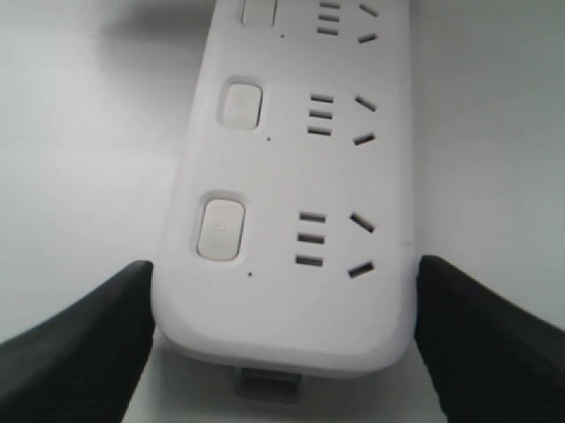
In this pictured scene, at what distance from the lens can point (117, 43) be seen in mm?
178

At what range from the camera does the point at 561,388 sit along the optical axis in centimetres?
6.4

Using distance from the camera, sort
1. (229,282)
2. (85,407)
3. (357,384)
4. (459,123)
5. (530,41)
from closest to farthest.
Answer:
1. (85,407)
2. (229,282)
3. (357,384)
4. (459,123)
5. (530,41)

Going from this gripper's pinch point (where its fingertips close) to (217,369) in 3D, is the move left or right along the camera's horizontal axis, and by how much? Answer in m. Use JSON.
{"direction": "left", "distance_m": 0.020}

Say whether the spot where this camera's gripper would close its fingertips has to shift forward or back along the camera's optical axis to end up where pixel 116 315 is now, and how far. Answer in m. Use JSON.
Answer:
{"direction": "back", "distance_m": 0.024}

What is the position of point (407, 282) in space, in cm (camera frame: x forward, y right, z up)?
(11.6, 3.4, -2.4)

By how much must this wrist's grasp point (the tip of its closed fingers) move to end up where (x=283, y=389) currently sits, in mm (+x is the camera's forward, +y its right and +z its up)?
(4, -1, -24)

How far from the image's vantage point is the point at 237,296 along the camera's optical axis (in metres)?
0.11

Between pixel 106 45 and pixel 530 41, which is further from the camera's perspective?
pixel 530 41

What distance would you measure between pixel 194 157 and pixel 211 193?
0.042 feet

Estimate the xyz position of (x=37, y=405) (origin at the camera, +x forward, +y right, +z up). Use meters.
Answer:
(0.065, -0.036, -0.032)

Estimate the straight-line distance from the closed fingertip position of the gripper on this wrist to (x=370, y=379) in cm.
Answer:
3.8

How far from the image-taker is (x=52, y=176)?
0.497 ft

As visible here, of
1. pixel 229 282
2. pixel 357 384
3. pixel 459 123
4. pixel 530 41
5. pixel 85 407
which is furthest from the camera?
pixel 530 41

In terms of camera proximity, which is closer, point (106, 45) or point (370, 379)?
point (370, 379)

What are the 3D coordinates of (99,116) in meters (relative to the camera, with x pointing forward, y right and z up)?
(0.163, -0.068, 0.028)

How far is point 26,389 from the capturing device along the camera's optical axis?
0.205ft

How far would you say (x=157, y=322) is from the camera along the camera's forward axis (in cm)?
10.7

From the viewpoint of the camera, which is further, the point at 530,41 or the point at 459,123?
the point at 530,41

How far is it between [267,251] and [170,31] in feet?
0.38

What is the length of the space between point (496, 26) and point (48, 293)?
0.696ft

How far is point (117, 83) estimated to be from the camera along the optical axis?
0.558 ft

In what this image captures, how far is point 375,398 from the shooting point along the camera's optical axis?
131mm

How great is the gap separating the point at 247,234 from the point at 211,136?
33 mm

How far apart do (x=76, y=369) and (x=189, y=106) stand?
111 millimetres

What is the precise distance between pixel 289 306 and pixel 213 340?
0.79 inches

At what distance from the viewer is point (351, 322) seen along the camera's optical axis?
0.11 meters
